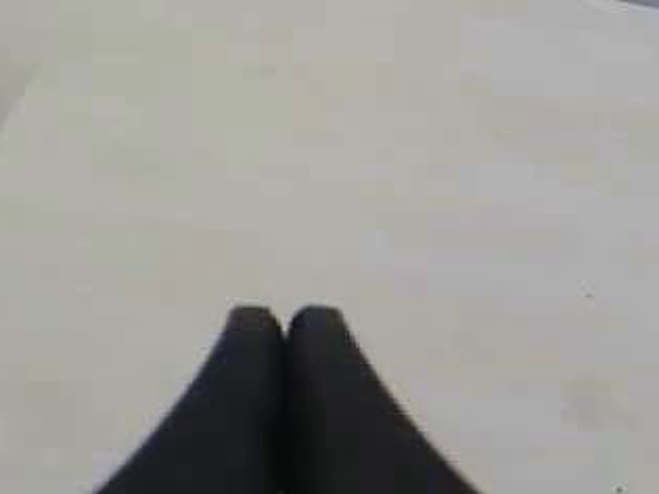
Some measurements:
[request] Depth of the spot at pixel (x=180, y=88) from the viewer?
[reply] around 49.0 centimetres
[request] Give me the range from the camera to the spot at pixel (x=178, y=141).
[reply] around 45.5 centimetres
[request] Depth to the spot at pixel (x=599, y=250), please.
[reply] around 45.6 centimetres
